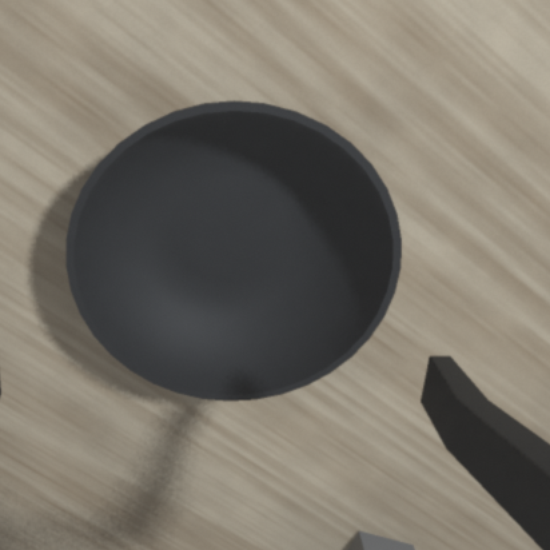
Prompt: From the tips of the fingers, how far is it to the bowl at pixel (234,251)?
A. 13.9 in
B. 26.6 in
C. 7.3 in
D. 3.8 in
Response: D. 3.8 in

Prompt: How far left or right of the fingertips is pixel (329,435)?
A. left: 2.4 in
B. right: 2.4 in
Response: B. right: 2.4 in

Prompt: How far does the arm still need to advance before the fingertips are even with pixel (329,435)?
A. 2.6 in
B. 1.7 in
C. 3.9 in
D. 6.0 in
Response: C. 3.9 in

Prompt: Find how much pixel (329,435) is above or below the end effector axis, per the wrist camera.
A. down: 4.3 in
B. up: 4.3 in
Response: A. down: 4.3 in

